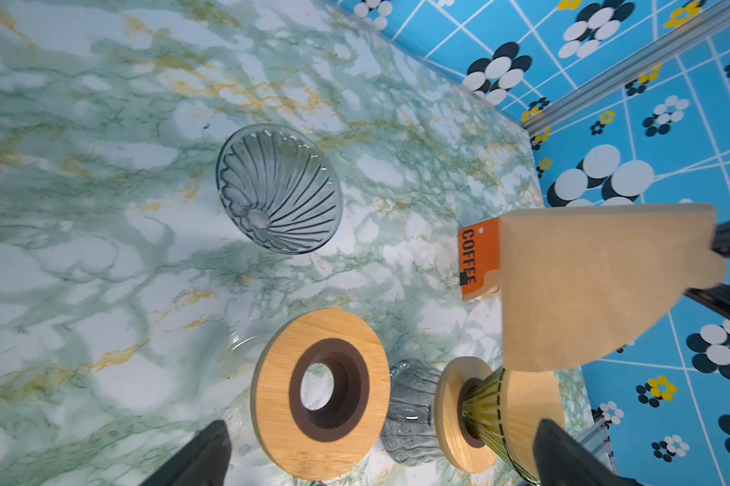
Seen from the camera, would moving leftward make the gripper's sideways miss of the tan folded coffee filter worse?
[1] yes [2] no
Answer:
1
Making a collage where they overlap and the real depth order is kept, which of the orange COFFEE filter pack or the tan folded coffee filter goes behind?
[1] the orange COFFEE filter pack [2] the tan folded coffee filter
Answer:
1
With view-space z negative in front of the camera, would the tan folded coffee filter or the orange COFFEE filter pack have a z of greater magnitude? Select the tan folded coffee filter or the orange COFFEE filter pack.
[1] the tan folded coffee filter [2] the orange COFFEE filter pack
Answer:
2
